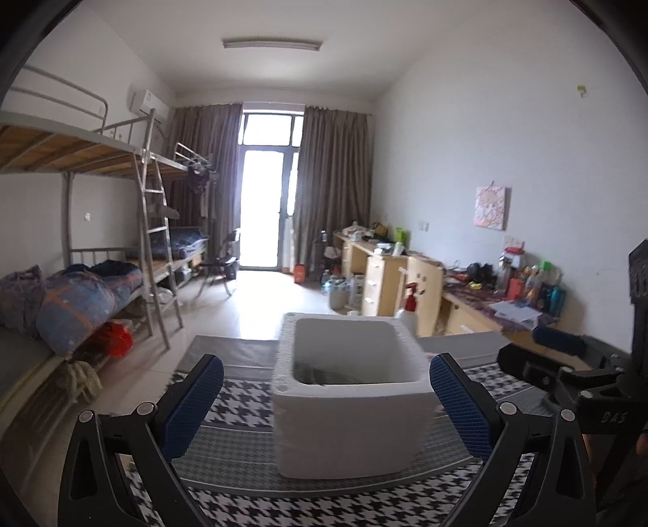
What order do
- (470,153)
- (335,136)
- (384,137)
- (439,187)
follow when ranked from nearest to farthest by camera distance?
(470,153) → (439,187) → (384,137) → (335,136)

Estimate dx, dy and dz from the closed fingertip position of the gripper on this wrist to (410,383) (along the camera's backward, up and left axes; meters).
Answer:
(-0.088, -0.063, -0.082)

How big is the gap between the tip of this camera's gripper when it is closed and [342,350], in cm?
24.0

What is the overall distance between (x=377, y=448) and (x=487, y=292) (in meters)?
1.248

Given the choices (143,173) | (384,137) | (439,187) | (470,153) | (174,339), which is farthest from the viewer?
(384,137)

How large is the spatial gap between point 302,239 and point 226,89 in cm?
286.0

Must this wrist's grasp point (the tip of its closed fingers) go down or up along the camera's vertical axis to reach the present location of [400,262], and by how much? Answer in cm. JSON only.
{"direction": "up", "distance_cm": 19.4}

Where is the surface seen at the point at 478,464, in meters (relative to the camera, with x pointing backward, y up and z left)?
(-0.244, -0.271, -0.228)

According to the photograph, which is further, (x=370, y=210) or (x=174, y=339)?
(x=370, y=210)

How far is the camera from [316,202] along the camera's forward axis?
11.960ft

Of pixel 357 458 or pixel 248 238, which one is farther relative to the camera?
pixel 248 238

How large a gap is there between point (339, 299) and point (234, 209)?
2.103 metres

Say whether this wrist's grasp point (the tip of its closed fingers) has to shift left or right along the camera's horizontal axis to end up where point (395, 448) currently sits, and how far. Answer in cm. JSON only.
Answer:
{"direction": "right", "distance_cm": 7.9}

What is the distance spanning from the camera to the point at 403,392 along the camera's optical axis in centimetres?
20.6

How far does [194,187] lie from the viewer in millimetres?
2435

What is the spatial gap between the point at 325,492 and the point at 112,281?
65.98 inches

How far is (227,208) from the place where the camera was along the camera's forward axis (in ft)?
11.085

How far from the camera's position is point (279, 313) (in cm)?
248.2

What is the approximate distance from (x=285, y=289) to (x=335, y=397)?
3.067 meters

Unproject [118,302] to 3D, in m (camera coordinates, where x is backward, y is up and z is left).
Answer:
(-1.136, -0.121, 1.275)

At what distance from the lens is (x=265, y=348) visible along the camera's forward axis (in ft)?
1.788

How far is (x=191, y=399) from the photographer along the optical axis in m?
0.076

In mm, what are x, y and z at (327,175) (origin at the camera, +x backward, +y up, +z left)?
(-3559, 1627, -14)

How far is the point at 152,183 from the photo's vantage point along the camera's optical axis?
89.05 inches

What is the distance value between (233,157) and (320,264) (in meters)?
2.084

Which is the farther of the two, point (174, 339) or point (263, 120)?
point (263, 120)

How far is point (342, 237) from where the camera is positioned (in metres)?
3.179
